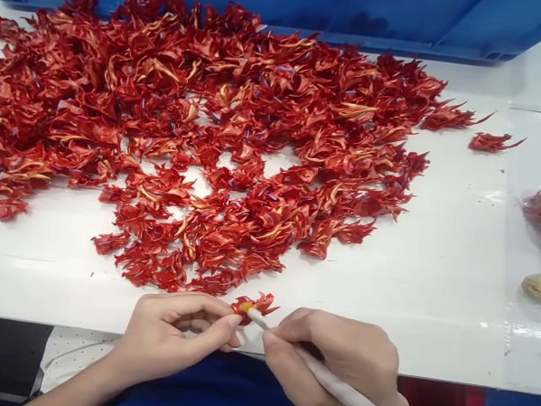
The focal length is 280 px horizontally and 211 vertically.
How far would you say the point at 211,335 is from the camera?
0.177 metres

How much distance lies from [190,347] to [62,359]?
24.2cm

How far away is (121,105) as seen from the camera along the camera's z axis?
0.287 m

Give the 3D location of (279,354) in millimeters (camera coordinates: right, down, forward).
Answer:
(7, 113, 150)

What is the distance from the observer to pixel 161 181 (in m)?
0.269

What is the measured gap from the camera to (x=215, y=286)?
0.231 meters

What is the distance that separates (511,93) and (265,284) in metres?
0.397

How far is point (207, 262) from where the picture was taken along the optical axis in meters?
0.236

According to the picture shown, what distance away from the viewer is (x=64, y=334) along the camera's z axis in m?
0.262

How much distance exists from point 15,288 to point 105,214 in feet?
0.412

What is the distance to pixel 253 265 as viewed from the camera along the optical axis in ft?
0.787

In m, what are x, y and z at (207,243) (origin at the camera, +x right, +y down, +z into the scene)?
(-0.053, 0.045, 0.238)

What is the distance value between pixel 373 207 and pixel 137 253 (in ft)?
0.781

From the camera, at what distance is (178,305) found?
17.9cm

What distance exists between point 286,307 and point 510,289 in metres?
0.224

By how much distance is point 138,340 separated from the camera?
0.164 m

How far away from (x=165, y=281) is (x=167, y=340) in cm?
6.6

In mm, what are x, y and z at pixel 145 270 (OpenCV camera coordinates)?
(-107, 77, 224)
